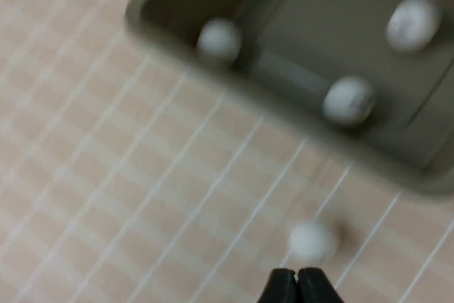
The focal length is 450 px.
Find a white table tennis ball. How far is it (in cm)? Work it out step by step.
Position in the image: (349, 100)
Edges: (329, 90), (370, 112)
Size in the image = √((370 - 329)² + (112 - 90)²) = 47 px
True size ≈ 4.1 cm
Distance = focal length × true size / size in the image = 450 × 4.1 / 47 = 39.3 cm
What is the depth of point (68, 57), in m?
0.498
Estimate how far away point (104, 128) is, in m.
0.463
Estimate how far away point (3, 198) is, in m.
0.471
